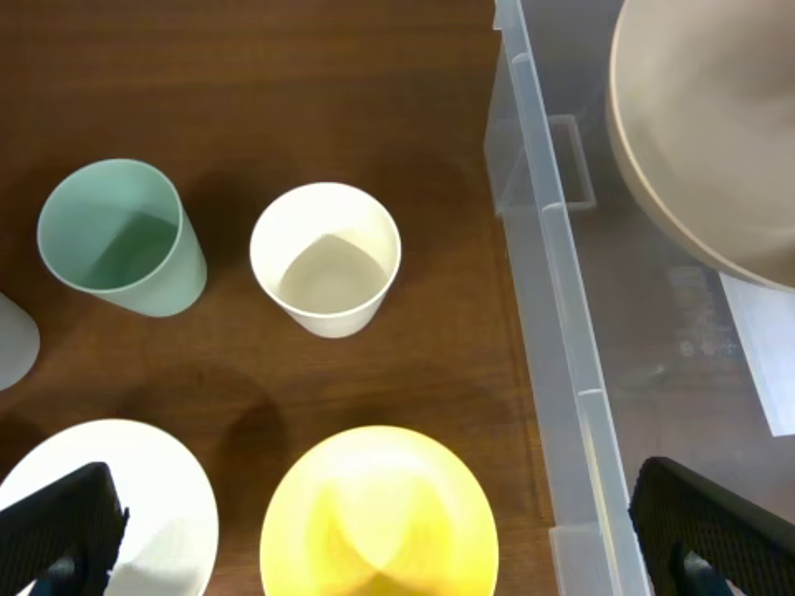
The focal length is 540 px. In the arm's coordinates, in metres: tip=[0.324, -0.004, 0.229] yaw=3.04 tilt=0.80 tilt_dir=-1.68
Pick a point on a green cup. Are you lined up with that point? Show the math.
Green cup: at (118, 239)
Where the gripper would land, going straight down: (378, 491)
Gap right in the picture ~ -0.166 m
Gap up in the picture ~ 0.149 m
Picture right, in the arm's axes = (cos(yaw), sin(yaw)) = (cos(3.04), sin(3.04)) = (-0.995, 0.101)
Picture up, in the arm's axes = (-sin(yaw), cos(yaw)) = (-0.101, -0.995)
Move = gap right * picture right + gap up * picture up = -0.166 * (-0.995, 0.101) + 0.149 * (-0.101, -0.995) = (0.150, -0.165) m
Goal = tip + move = (0.324, -0.004) + (0.150, -0.165) = (0.474, -0.169) m
Length of the move = sqrt(0.150**2 + (-0.165)**2) = 0.223 m
Lined up (within 0.02 m)? 0.223 >= 0.02, so no
